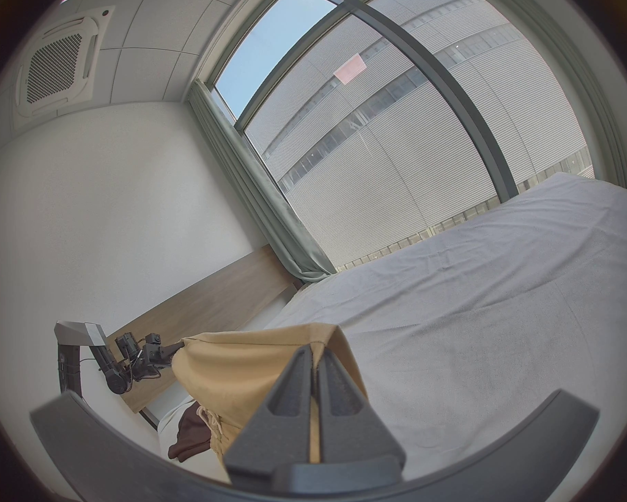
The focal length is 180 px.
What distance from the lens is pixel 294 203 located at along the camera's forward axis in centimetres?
147.5

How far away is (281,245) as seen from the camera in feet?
4.63

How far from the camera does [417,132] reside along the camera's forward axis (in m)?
0.86

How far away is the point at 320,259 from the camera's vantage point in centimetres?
141.9

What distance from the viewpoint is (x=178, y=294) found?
88.1 cm

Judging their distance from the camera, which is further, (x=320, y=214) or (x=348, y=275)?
(x=320, y=214)

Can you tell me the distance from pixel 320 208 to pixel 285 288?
2.353 feet

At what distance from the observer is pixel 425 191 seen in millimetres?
970

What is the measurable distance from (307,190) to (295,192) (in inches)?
4.84

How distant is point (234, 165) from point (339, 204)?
96.1 cm

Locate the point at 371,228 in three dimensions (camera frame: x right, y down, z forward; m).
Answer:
(0.413, -0.161, 1.231)

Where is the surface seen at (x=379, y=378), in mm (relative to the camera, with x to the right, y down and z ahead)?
(149, 287, 332)

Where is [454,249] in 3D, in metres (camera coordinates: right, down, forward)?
(0.587, -0.009, 0.620)

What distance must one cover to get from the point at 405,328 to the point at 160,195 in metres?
1.65

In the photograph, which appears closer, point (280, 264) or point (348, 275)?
point (348, 275)

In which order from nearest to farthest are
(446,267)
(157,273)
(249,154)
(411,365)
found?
(411,365) → (446,267) → (157,273) → (249,154)

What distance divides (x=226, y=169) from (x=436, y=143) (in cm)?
166.3

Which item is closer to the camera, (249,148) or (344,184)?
(344,184)

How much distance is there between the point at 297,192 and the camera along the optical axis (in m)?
1.43

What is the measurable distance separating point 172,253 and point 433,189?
1725 millimetres

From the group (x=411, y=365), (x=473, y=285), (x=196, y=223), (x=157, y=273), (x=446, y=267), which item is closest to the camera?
(x=411, y=365)

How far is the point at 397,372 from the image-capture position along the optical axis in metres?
0.32

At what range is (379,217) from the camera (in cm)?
117.9
